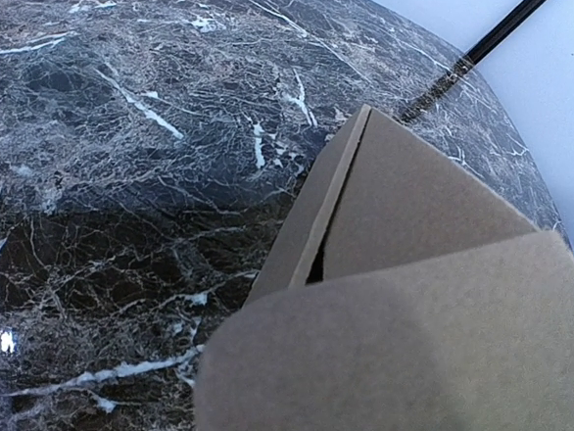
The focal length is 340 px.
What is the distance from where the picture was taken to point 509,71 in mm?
676

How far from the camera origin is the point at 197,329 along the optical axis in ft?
0.51

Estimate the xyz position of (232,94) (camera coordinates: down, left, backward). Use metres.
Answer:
(-0.091, 0.040, -0.239)

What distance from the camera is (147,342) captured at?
0.14 meters

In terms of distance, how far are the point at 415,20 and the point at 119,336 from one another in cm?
78.5

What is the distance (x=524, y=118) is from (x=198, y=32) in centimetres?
76.6

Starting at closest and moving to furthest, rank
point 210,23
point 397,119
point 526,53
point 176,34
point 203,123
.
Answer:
point 203,123
point 176,34
point 210,23
point 397,119
point 526,53

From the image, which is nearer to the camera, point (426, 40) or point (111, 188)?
point (111, 188)

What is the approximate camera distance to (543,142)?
614 mm

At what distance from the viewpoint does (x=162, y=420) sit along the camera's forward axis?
127 millimetres

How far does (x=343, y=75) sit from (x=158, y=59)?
0.624ft

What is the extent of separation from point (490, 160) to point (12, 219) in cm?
54.3

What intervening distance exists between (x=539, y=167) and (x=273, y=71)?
0.68 m

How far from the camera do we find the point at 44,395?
0.348 feet

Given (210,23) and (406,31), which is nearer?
(210,23)

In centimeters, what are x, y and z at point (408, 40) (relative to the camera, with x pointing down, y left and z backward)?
(-30.2, -21.3, -50.3)

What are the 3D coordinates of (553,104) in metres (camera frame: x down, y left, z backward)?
(-0.262, -0.627, -0.587)

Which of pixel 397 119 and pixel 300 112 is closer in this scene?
pixel 300 112

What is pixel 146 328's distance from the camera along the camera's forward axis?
0.14 metres

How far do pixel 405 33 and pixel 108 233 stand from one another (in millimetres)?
578

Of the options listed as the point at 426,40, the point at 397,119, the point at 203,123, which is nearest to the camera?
the point at 203,123

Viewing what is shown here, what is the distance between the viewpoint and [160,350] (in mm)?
142

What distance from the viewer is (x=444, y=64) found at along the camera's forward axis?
54.3cm
